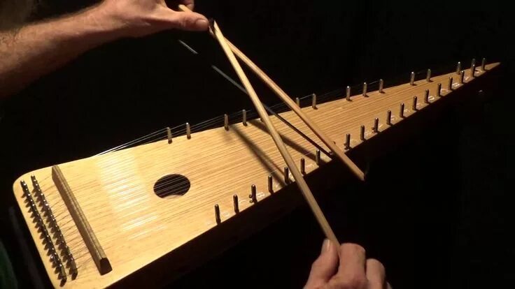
[request] So how far away from us is the bowed psaltery @ 216,177 in this picture?
A) 958 mm
B) 1641 mm
[reply] A)
[request] Give me the longest visible dimension of the round sound hole @ 171,186.
A) 99 mm
B) 47 mm
[reply] B)
[request] Checking: how far is the round sound hole @ 171,186 from my camera right now?
A) 949 mm
B) 510 mm
[reply] A)
